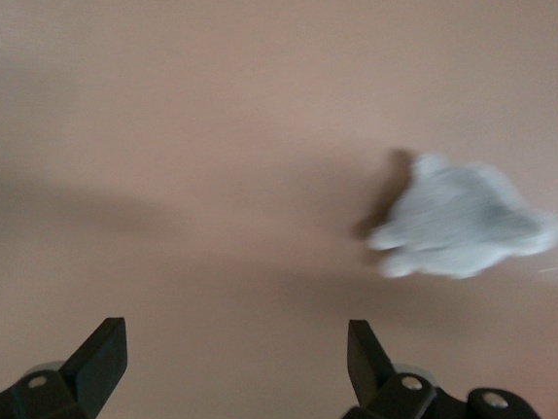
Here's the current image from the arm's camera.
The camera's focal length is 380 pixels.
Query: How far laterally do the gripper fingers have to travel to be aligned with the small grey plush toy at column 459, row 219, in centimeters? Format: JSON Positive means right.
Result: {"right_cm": 16.4}
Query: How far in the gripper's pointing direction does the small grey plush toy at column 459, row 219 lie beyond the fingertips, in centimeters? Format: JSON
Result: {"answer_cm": 12.9}
